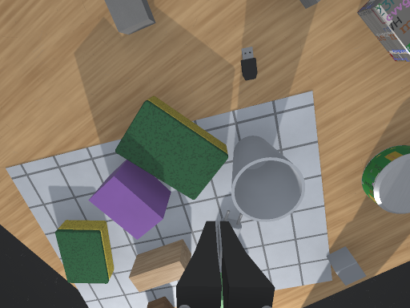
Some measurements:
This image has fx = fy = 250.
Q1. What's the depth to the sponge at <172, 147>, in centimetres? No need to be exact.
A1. 29 centimetres.

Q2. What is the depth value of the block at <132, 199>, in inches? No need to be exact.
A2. Close to 11 inches.

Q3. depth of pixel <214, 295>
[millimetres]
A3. About 107 millimetres.

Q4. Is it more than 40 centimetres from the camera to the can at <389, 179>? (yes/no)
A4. No.

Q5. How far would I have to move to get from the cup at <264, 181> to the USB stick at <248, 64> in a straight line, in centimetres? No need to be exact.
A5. The distance is about 14 centimetres.

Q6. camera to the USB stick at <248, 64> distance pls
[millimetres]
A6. 282 millimetres.

